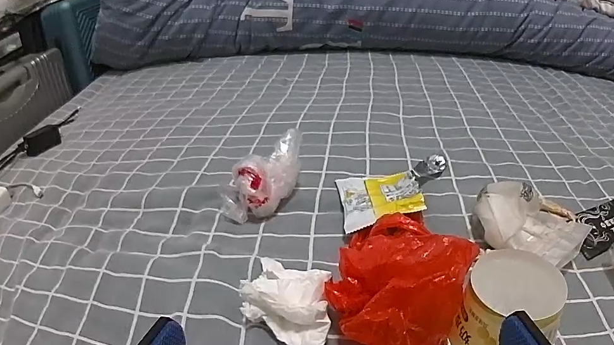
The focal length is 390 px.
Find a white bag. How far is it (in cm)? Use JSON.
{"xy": [521, 216], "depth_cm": 31.6}
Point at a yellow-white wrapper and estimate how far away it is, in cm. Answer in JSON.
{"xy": [379, 194], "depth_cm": 37.2}
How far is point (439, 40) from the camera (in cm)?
82.8
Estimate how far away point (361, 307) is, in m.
0.25
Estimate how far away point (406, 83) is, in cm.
71.4
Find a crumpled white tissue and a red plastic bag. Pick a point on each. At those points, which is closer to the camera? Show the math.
Crumpled white tissue: at (289, 302), depth ≈ 26.0 cm
Red plastic bag: at (398, 290), depth ≈ 22.6 cm
Depths: 22.6 < 26.0
Answer: red plastic bag
